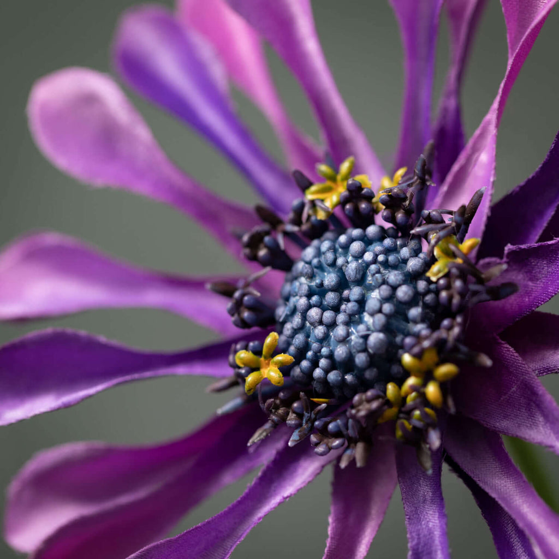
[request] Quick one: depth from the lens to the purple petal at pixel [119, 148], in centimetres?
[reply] Somewhere near 5.1 cm.
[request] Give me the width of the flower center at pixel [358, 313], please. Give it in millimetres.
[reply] 13 mm, roughly.
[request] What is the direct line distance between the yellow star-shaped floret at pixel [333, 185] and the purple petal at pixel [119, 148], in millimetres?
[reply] 12 mm
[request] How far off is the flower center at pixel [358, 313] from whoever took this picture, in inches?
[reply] The flower center at pixel [358, 313] sits about 1.6 in away.
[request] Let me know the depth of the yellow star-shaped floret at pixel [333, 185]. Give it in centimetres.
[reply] The depth is 4.4 cm.
